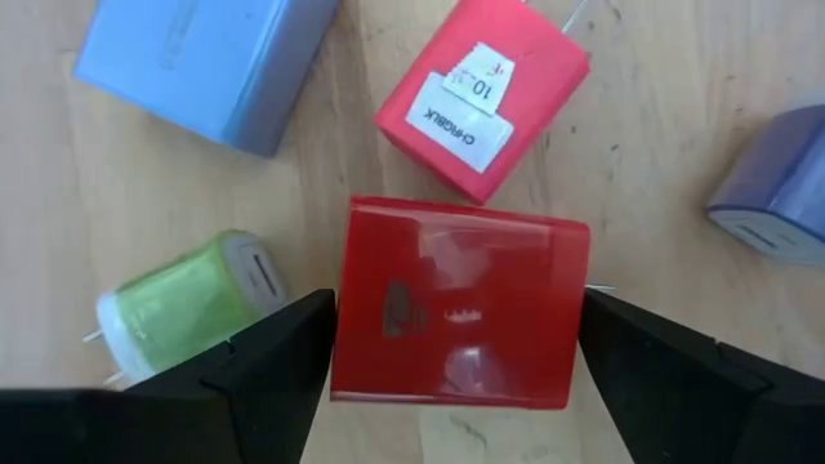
Input: does the red block fall within 50mm of gripper tips
Return JSON.
Output: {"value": true}
